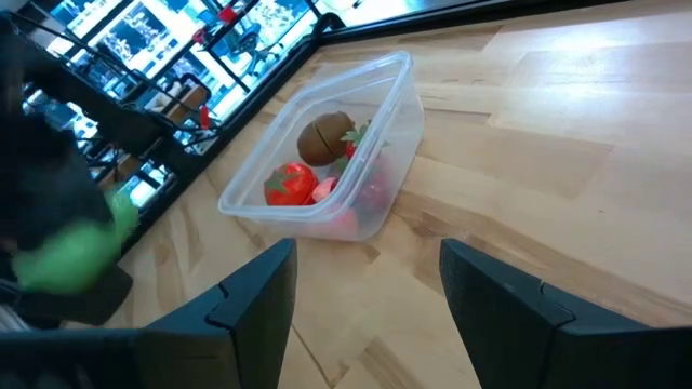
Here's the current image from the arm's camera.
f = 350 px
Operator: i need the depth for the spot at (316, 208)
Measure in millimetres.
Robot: 227
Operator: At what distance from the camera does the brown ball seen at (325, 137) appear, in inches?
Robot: 13.4
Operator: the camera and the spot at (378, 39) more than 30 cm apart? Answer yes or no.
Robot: Yes
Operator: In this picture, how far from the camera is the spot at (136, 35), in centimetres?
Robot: 291.9
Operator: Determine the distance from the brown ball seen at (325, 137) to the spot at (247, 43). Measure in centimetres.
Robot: 324.4
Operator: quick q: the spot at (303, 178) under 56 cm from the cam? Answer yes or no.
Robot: Yes
